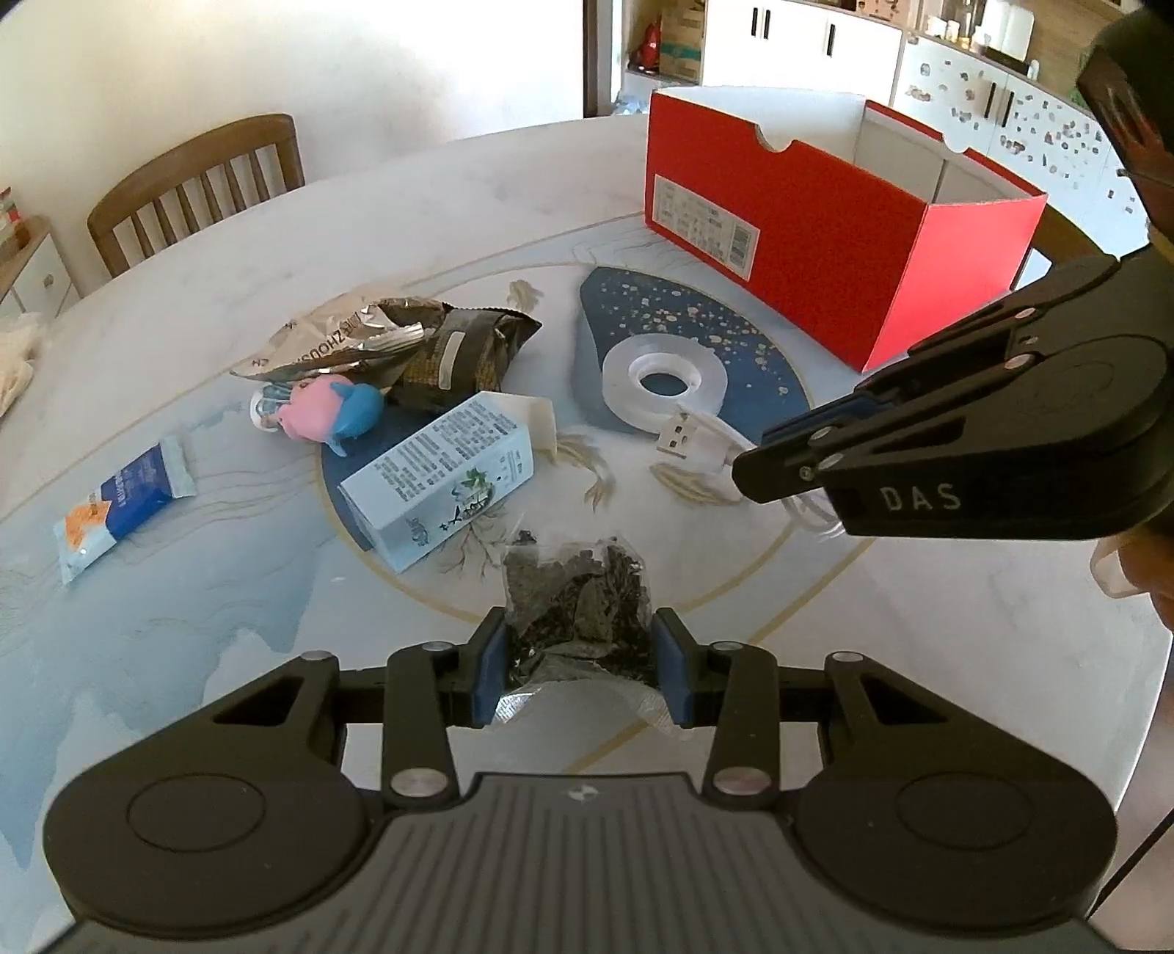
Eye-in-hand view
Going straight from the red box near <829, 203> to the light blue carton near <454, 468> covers 225 millimetres.
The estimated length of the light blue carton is 70 millimetres.
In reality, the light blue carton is 39 millimetres wide.
